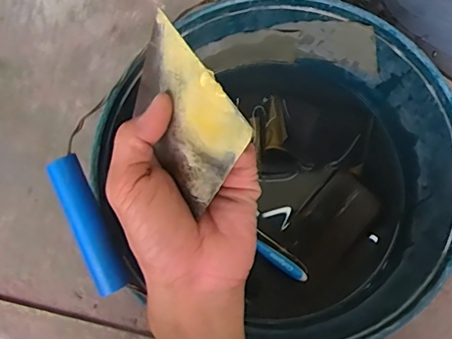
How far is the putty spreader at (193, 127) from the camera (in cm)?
29.3
